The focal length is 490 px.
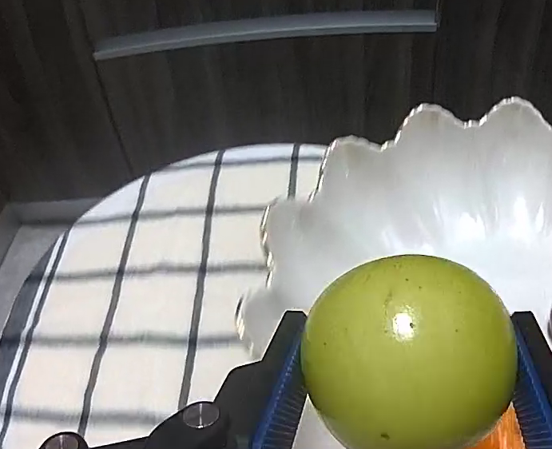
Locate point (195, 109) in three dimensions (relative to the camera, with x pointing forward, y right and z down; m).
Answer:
(0.862, -0.150, -0.201)

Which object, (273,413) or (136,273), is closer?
(273,413)

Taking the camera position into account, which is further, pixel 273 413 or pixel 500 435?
pixel 500 435

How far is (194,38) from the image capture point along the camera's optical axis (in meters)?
0.763

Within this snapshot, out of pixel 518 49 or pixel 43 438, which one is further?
pixel 518 49

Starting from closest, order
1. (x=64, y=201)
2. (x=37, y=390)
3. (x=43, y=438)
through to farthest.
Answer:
(x=43, y=438)
(x=37, y=390)
(x=64, y=201)

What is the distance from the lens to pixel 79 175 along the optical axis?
99.8 centimetres

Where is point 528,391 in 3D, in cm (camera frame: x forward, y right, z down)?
(8.1, 4.6, 3.3)

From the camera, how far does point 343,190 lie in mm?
283

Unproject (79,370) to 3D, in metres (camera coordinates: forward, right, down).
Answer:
(0.284, -0.128, 0.090)

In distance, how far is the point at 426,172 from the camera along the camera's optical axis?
297 millimetres

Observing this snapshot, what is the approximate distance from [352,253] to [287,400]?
194mm

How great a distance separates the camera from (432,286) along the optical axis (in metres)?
0.094

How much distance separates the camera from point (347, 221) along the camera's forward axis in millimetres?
281

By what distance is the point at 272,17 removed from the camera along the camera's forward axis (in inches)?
28.82

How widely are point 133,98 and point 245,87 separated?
0.213m

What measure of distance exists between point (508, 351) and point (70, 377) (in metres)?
0.270

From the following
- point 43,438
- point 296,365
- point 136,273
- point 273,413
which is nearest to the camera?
point 273,413

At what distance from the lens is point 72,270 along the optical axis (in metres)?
0.344

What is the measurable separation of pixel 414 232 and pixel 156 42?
638mm

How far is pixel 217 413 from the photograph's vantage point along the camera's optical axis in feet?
0.255

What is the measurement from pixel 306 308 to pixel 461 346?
16.4 centimetres

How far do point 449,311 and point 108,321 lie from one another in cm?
26.5
